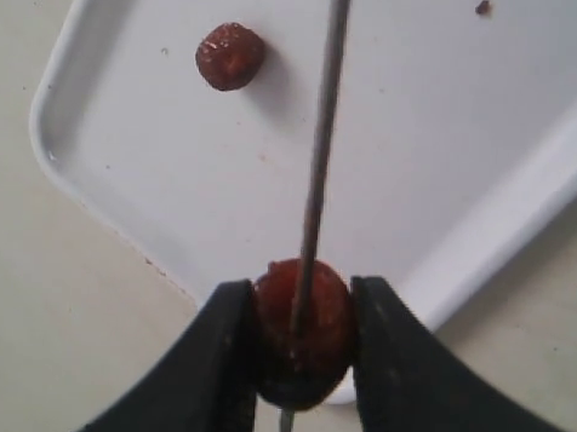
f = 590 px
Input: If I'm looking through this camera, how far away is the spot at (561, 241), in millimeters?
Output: Around 207 mm.
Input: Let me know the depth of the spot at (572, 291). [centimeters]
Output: Depth: 21.3 cm.
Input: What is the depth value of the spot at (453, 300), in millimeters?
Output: 225 mm or so.
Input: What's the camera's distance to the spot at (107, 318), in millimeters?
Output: It's roughly 311 mm from the lens.
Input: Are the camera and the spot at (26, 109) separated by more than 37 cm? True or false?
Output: False.
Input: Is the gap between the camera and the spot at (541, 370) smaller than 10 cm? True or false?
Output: False.
